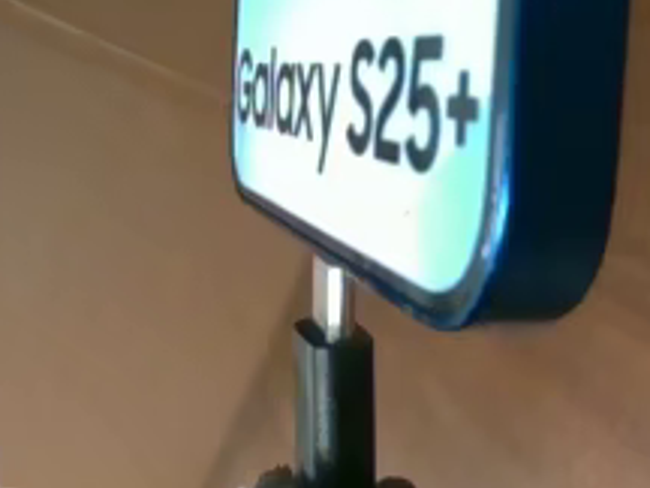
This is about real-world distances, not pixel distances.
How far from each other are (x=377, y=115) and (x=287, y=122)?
24mm

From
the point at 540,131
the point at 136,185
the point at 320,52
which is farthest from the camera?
the point at 136,185

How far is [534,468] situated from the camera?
502 mm

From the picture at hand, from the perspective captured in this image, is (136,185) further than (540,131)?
Yes

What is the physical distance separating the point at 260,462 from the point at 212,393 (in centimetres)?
11.9

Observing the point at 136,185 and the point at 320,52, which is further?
the point at 136,185

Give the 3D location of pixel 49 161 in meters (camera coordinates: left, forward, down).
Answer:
(0.243, 0.869, -0.075)

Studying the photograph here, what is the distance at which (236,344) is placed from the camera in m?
0.94

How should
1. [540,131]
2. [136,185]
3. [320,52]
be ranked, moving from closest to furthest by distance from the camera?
[540,131] → [320,52] → [136,185]

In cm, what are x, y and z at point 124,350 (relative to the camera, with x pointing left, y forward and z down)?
(18.3, 91.7, 9.6)

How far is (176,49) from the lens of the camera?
87.0cm

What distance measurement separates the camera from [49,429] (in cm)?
91.8

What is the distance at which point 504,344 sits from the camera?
1.865 ft

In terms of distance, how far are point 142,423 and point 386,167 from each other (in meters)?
0.90

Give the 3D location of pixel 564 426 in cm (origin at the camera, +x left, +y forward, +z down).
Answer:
(-12.0, 49.4, 9.0)

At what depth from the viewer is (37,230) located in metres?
0.88

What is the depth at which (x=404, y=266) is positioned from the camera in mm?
64

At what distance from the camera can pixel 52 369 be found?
90.7 cm

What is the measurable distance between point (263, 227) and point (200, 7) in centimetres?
21.0

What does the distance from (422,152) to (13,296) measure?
87.4cm

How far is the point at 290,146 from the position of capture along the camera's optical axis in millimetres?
90

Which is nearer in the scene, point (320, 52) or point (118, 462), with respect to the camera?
point (320, 52)

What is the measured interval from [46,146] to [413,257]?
845 mm
